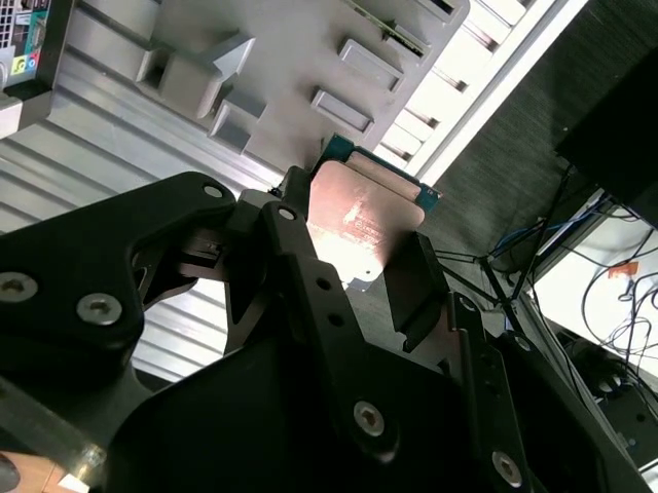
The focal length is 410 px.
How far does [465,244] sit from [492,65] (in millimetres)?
1183

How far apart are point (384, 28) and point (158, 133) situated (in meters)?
0.23

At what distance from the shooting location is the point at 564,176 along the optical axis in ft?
4.24

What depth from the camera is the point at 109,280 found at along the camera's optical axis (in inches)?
2.69

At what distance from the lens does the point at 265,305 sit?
0.10 meters

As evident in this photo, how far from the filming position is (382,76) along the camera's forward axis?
0.35m

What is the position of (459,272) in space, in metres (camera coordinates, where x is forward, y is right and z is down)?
(1.451, 0.469, 0.100)

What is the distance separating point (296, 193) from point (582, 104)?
1344 mm

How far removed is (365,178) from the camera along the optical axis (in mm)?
144

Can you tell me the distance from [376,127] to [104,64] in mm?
252

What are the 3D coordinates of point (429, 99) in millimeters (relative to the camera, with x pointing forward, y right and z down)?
(371, 93, -133)

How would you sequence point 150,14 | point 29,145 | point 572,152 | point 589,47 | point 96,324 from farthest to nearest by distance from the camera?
point 572,152 > point 589,47 > point 29,145 > point 150,14 > point 96,324

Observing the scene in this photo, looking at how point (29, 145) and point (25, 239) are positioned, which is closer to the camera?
point (25, 239)

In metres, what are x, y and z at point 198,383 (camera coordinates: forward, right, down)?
(0.063, -0.020, 0.022)

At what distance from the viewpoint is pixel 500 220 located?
140.9 centimetres

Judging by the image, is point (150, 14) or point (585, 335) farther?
point (585, 335)

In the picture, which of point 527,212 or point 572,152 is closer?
point 572,152

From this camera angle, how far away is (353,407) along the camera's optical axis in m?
0.06

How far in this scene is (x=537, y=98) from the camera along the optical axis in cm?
117.2

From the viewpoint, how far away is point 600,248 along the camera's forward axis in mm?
1294

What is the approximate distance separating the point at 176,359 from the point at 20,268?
55.3 cm

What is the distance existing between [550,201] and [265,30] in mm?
1299

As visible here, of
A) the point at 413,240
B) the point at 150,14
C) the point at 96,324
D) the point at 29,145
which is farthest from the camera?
the point at 29,145
